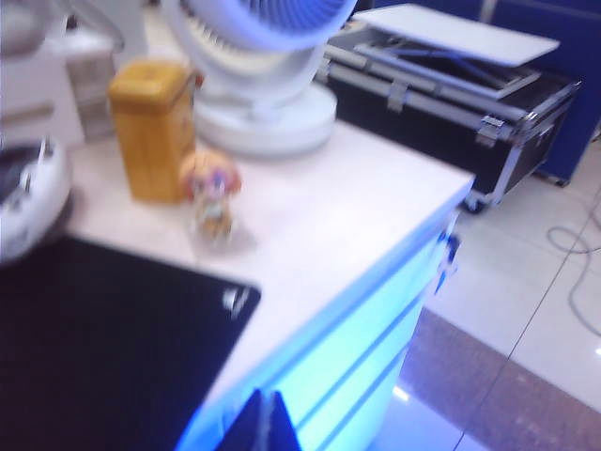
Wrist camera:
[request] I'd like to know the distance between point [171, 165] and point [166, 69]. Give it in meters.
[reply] roughly 0.098 meters
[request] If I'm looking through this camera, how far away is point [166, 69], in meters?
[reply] roughly 0.443 meters
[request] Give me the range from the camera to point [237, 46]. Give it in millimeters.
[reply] roughly 517 millimeters
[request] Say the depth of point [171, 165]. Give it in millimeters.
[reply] roughly 452 millimeters
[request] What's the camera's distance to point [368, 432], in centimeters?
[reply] roughly 90.3 centimeters
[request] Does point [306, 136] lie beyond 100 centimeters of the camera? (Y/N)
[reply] N
